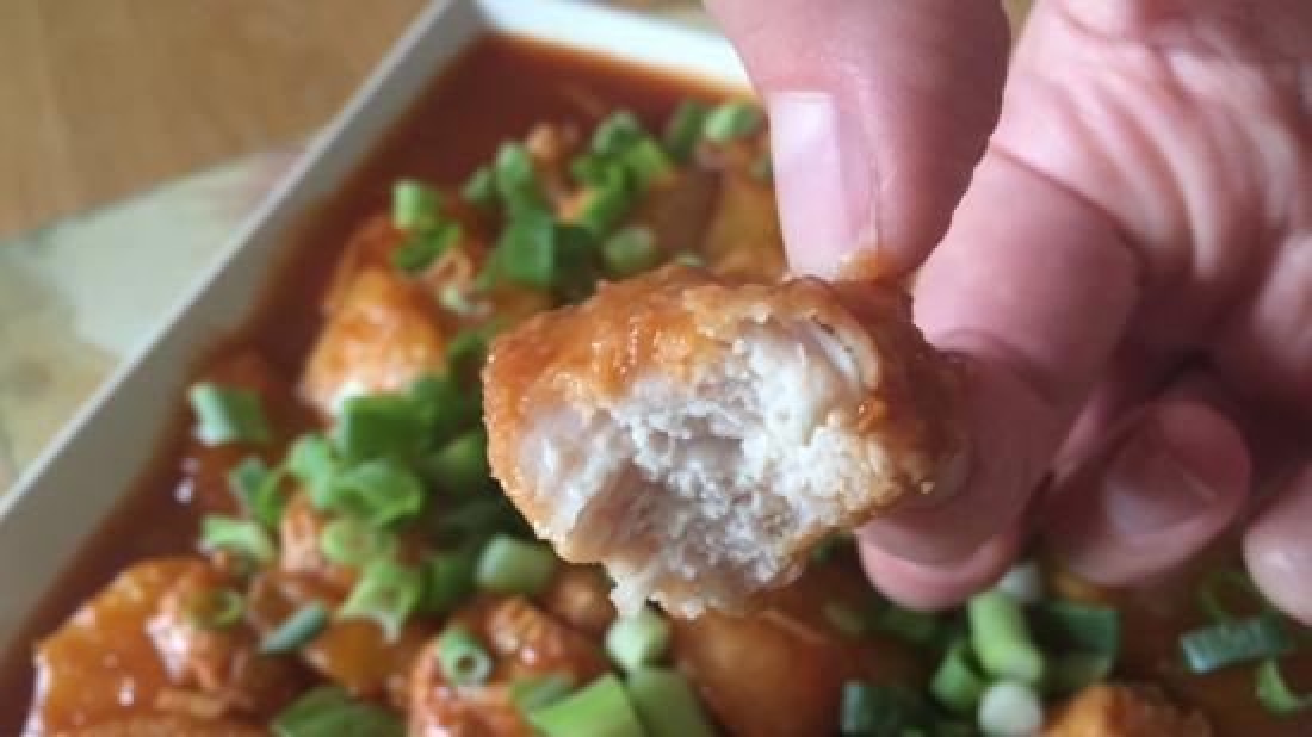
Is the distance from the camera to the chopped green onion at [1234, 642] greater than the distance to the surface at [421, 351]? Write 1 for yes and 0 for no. 0
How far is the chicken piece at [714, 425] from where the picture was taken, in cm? 20
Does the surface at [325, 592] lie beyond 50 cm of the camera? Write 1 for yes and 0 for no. 0
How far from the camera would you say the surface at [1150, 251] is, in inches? 11
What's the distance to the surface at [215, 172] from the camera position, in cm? 37
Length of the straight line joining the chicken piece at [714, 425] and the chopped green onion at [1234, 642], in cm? 10
